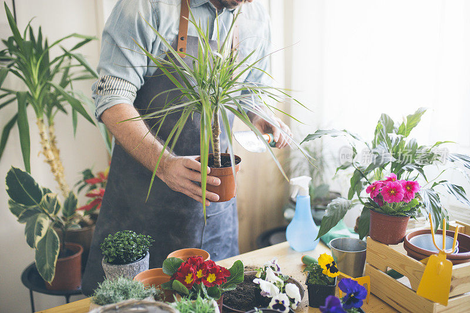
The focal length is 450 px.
A gripper closing on the black plant pot located at column 319, row 293 needs an opening of about 0.1m.
Of the gray metal cup and the blue spray bottle located at column 302, row 218, the more remote from the camera is the blue spray bottle.
To grasp the gray metal cup, the gripper must open about 0.1m.
At its longest, the blue spray bottle located at column 302, row 218 measures roughly 0.3m.
